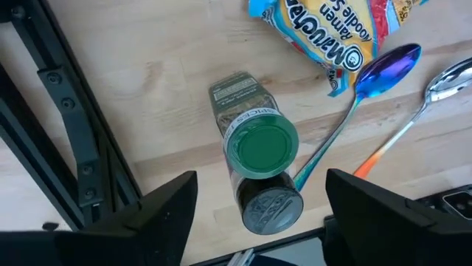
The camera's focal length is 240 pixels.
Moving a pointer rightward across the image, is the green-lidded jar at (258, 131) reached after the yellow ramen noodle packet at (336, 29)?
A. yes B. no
B
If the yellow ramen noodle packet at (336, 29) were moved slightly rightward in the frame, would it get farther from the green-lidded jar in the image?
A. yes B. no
A
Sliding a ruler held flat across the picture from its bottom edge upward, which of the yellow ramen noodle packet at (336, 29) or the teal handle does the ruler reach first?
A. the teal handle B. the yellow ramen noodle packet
A
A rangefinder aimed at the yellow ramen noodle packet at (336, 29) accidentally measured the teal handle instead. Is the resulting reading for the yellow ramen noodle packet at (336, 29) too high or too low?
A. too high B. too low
A
